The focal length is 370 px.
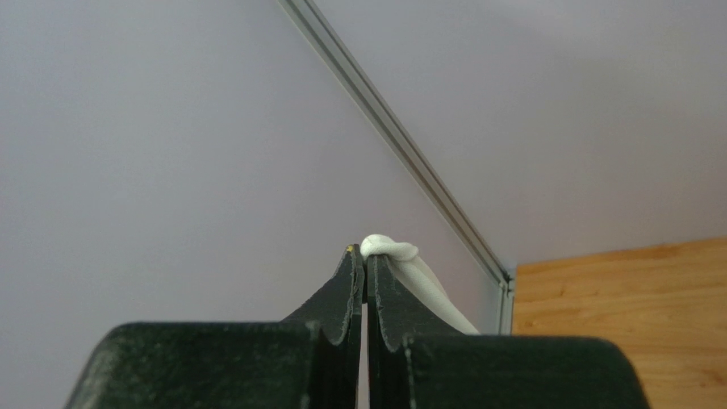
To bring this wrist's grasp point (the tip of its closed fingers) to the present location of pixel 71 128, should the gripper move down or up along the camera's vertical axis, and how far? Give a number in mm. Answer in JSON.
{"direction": "up", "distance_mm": 87}

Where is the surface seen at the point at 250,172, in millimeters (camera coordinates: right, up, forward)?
(-138, 42, 430)

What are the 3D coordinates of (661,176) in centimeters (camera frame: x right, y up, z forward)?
(46.0, 4.9, 57.3)

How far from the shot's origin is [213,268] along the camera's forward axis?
368mm

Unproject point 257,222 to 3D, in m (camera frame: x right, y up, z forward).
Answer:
(-0.126, -0.017, 0.419)

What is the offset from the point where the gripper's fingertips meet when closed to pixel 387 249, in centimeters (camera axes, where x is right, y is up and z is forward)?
(0.8, 0.3, -0.9)

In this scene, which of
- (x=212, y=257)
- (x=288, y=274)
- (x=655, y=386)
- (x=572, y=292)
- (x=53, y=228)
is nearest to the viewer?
(x=53, y=228)

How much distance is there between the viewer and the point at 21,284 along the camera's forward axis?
26.4 cm

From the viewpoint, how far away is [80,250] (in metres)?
0.293

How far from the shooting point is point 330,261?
0.490m

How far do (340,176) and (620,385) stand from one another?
0.521 meters

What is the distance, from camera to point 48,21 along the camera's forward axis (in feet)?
1.039

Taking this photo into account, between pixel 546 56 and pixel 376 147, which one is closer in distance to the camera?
pixel 546 56

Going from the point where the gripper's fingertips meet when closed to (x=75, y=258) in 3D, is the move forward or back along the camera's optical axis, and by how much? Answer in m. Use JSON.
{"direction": "forward", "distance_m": 0.140}

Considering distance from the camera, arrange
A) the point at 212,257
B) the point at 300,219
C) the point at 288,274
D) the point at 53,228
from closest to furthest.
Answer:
1. the point at 53,228
2. the point at 212,257
3. the point at 288,274
4. the point at 300,219

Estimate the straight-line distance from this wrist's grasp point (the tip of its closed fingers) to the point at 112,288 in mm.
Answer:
264

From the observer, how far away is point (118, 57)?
35.1cm

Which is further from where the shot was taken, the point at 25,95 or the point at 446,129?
the point at 446,129

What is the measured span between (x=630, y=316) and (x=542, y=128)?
35.3 cm

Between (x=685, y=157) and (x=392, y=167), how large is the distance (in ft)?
1.448

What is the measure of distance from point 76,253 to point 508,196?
647 millimetres

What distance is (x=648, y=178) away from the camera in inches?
22.89

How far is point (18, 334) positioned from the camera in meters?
0.255

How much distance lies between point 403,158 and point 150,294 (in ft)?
1.536

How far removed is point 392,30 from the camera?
0.534 metres

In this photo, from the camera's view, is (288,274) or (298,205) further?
(298,205)

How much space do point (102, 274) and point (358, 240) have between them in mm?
316
